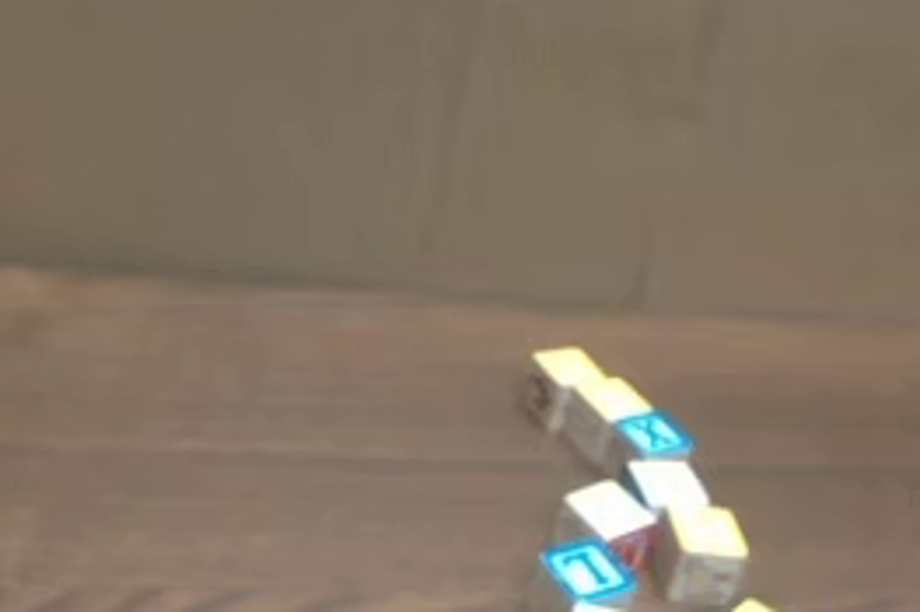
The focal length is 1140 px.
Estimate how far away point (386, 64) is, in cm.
64.6
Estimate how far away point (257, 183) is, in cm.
67.0
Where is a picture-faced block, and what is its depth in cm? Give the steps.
Position in the image: (599, 515)
Opposite edges: (563, 502), (650, 538)
Apparent size = sqrt((650 - 563)^2 + (538 - 502)^2) = 94 px
Actual size ≈ 4.0 cm
Distance from the camera = focal length * actual size / apparent size = 1140 * 4.0 / 94 = 48.5 cm
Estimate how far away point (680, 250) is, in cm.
72.9
